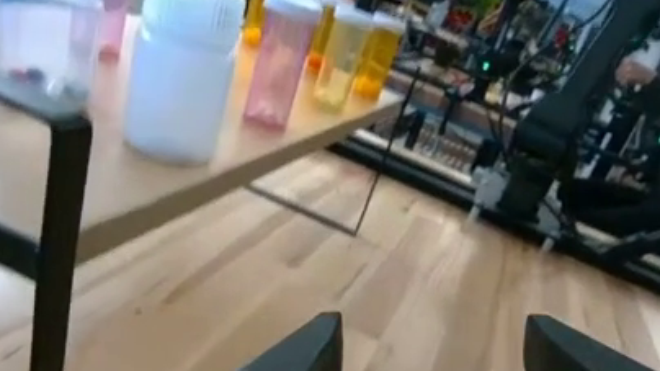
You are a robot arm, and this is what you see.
Going 5cm along the direction the fingers point: short of the white bottle @ [183, 64] still? (yes/no)
Answer: yes
Sideways adjustment for the white cap @ [190, 5]? Give it in centimetres.
Answer: left: 7.6cm
How far is the white bottle @ [183, 64] displaced vertically from the end effector's aim, in the end effector frame? Give it in centimetres.
Answer: up: 5.3cm
left shift needed to align gripper with the white bottle @ [183, 64]? (yes/no)
Answer: yes
how far in front of the tool tip is the white cap @ [190, 5], along the approach
Give it in centimetres.
Answer: 8.8cm
